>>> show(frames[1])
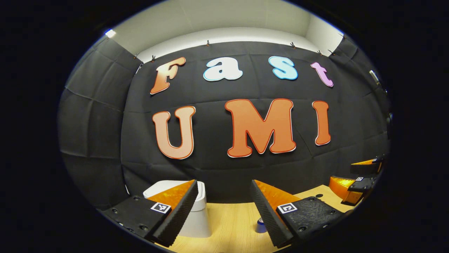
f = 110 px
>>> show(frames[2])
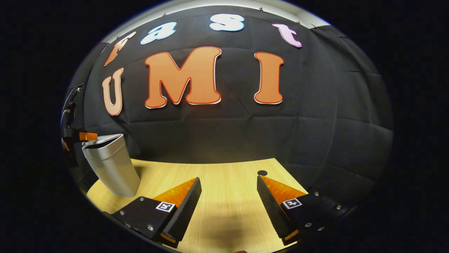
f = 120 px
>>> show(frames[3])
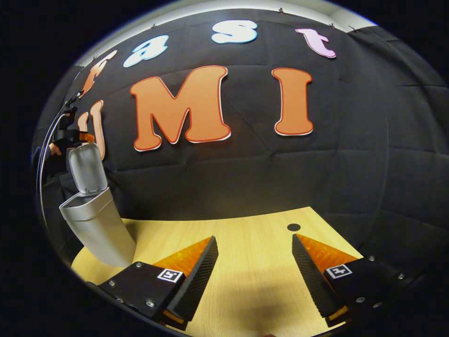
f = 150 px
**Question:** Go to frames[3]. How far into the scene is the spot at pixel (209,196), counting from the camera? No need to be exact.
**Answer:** 612 mm.

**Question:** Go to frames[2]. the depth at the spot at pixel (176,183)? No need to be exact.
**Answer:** Looks like 482 mm.

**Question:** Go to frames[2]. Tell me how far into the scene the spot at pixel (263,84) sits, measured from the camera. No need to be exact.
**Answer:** Estimated at 490 mm.

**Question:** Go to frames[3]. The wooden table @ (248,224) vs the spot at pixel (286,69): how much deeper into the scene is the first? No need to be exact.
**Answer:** By about 190 mm.

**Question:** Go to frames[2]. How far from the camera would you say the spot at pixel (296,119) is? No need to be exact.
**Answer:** I'd estimate 593 mm.

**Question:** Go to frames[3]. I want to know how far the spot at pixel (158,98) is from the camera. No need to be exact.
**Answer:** Approximately 459 mm.

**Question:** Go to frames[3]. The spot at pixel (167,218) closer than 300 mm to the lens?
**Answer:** no

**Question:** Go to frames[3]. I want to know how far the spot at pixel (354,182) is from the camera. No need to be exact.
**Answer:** Close to 552 mm.

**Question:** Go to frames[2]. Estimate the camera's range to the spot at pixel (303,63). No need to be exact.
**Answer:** Close to 453 mm.

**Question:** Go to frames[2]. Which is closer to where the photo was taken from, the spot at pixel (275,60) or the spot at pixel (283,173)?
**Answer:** The closer one is the spot at pixel (275,60).

